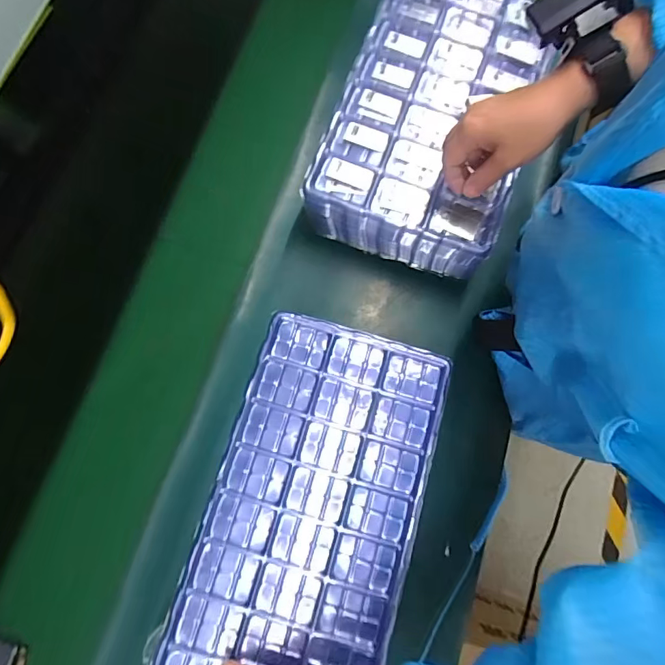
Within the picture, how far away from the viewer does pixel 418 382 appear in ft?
1.672

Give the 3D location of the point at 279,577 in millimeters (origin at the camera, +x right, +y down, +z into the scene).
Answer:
(-51, 240, 483)

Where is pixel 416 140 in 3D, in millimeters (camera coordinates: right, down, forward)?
(96, -217, 490)

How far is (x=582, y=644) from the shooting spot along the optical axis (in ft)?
0.723

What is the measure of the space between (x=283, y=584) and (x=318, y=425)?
15.5 centimetres

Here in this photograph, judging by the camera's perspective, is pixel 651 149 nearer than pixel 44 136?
Yes

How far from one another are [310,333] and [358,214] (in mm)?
144

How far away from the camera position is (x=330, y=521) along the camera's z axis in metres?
0.492

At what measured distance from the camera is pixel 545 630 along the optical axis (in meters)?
0.234

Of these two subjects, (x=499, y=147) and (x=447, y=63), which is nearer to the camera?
(x=499, y=147)

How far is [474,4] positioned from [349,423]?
0.519 metres

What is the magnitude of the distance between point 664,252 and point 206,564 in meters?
0.481

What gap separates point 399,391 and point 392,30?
420mm

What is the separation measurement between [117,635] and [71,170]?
53.8 centimetres

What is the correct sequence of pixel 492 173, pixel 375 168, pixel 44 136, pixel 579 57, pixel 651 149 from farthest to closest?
pixel 44 136 > pixel 375 168 > pixel 492 173 > pixel 579 57 > pixel 651 149

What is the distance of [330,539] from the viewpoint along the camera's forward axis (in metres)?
0.489

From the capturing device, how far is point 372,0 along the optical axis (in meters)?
0.662

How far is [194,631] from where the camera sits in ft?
1.578

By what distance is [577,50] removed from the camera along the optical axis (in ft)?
1.038

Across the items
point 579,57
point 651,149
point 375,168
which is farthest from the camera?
point 375,168

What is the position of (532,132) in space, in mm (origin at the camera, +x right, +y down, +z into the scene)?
(163, -162, 348)

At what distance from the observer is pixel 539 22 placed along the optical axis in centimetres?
32.3

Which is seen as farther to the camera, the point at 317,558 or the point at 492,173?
the point at 317,558
